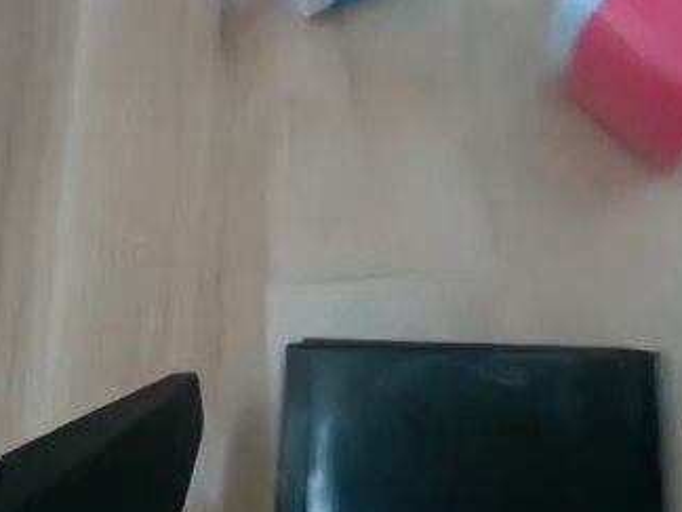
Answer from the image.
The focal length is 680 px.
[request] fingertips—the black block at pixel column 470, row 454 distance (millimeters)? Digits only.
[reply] 8
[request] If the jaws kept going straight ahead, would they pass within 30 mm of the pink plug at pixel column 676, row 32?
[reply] no
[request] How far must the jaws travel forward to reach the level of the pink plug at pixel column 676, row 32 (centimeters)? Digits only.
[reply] 2.6
